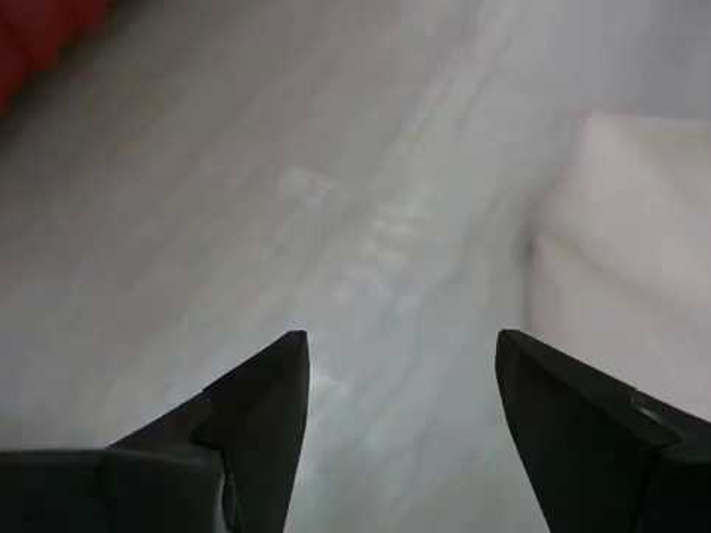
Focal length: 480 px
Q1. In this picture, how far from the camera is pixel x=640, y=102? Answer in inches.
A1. 10.3 in.

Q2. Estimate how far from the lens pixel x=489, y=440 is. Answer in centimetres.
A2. 18.5 cm.

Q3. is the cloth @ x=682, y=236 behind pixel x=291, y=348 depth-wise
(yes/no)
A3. Yes.

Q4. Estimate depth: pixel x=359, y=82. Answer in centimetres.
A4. 25.9 cm.

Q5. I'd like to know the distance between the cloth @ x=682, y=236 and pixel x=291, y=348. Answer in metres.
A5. 0.217 m.

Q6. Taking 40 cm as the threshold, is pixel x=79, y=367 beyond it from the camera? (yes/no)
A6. No.

